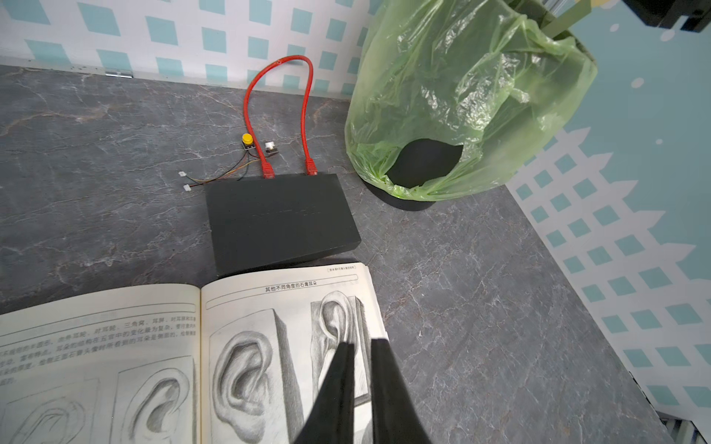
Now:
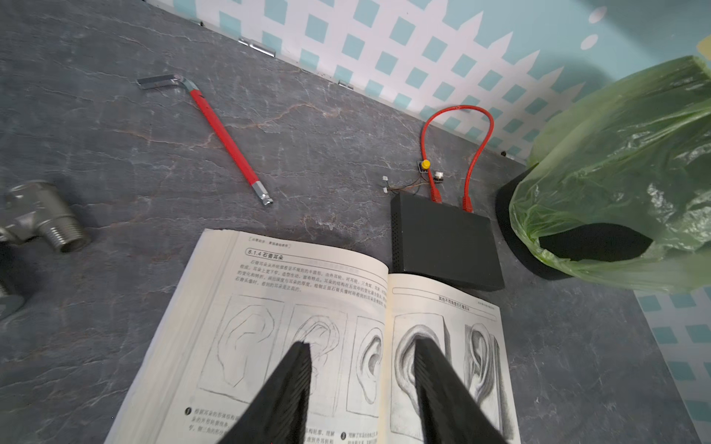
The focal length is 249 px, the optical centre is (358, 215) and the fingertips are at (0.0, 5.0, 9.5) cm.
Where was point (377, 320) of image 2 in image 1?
[163, 359]
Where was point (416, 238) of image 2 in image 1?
[233, 231]
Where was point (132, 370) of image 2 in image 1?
out of view
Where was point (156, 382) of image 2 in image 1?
out of view
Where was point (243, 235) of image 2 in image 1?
out of view
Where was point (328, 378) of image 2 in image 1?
out of view
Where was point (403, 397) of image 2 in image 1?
[223, 430]
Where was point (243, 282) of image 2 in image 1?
out of view
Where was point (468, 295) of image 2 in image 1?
[314, 267]
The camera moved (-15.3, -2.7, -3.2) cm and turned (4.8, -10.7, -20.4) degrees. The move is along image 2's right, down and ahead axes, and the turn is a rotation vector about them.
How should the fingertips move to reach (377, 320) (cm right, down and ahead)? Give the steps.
In image 1: (163, 359)
Lens distortion: small
Corrected for the turn = (163, 359) rotated by (-4.8, 10.7, 20.4) degrees = (187, 303)
Disparity in x = 187 − 377 = -190 px
Pixels from centre = 187 − 358 = -171 px
Depth = (focal length × move right − pixels from centre × move ahead) / disparity = (249 × (-15.3) − (-171) × (-3.2)) / (-190) = (-3809.7 − 547.2) / (-190) = -4356.9 / (-190) = 22.9 cm
Right of the camera ≈ 1.7 cm
Down from the camera ≈ 9.1 cm
Offset = (right, down, depth) − fingertips = (1.7, 9.1, 22.9) − (0.0, 5.0, 9.5) = (1.7, 4.1, 13.4) cm
Would closing now pinch that exact spot? no
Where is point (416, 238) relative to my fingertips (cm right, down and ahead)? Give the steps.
In image 1: (233, 231)
Lens distortion: small
Corrected for the turn = (233, 231) rotated by (-4.8, 10.7, 20.4) degrees = (284, 216)
Disparity in x = 284 − 416 = -132 px
Pixels from centre = 284 − 358 = -74 px
Depth = (focal length × move right − pixels from centre × move ahead) / disparity = (249 × (-15.3) − (-74) × (-3.2)) / (-132) = (-3809.7 − 236.8) / (-132) = -4046.5 / (-132) = 30.7 cm
Right of the camera ≈ 7.1 cm
Down from the camera ≈ 2.6 cm
Offset = (right, down, depth) − fingertips = (7.1, 2.6, 30.7) − (0.0, 5.0, 9.5) = (7.1, -2.4, 21.2) cm
Would closing now pinch that exact spot? no
